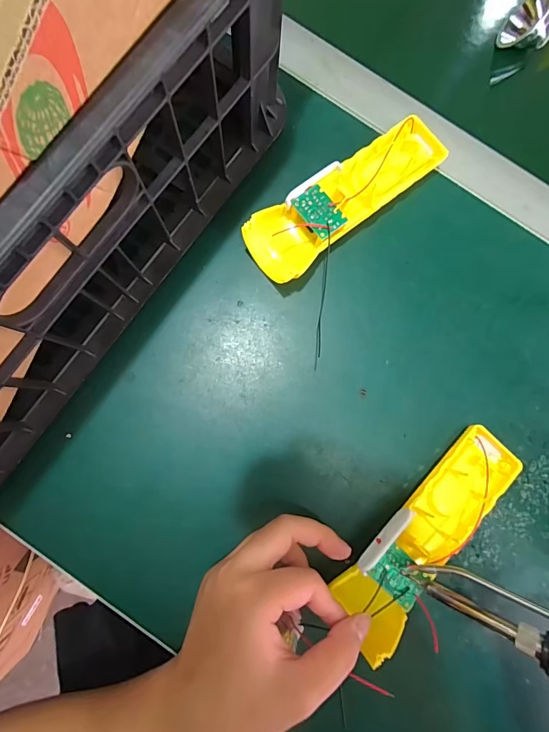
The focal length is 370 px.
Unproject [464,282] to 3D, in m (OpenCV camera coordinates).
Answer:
(0.148, -0.065, 0.288)

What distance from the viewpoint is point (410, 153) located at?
0.28 meters

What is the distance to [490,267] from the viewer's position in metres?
0.29

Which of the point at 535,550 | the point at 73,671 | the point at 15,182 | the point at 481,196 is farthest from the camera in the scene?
the point at 73,671

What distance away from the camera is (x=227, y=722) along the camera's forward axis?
0.18 meters

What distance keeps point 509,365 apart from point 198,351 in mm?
235

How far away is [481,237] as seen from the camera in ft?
0.95

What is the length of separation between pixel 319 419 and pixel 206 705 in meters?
0.17

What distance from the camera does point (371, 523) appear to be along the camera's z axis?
0.857ft

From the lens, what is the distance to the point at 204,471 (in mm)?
264

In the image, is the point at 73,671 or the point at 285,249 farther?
the point at 73,671

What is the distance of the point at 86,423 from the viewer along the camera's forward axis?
26.4 centimetres

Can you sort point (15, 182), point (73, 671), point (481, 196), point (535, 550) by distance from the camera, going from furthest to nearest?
point (73, 671), point (481, 196), point (535, 550), point (15, 182)

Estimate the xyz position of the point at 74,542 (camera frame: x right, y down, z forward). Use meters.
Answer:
(-0.140, 0.123, 0.258)

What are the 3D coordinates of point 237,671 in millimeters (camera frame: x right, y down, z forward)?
(-19, 154, 186)

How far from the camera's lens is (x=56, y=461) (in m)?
0.26

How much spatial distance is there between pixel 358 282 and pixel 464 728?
0.32m

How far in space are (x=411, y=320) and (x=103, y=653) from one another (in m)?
0.39

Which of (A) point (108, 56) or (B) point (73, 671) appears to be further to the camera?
(B) point (73, 671)

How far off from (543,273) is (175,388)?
0.30 m

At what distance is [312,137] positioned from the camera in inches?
11.62

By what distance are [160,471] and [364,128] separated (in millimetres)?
310
